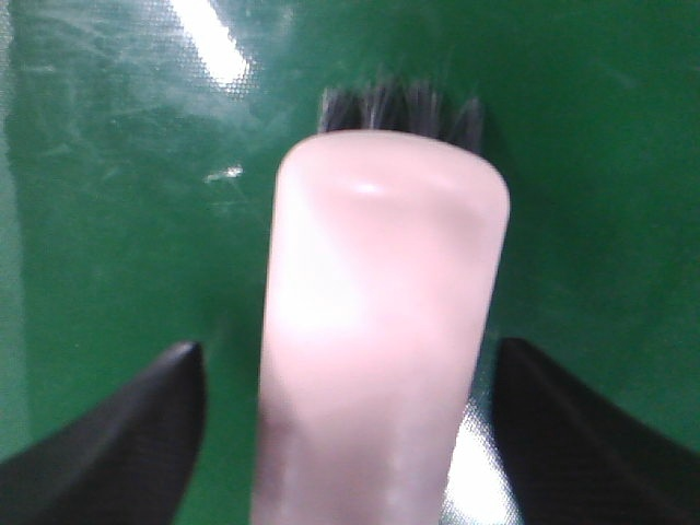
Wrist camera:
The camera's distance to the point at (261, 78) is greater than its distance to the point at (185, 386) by 32 millimetres.
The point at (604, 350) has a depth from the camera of 157 millimetres.
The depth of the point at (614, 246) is 146 millimetres.
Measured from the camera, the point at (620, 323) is 154 millimetres away.
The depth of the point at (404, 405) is 96 millimetres.
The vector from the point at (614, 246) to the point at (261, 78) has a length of 102 millimetres.
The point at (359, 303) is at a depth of 90 millimetres.
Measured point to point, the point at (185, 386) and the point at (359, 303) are 40 millimetres apart.
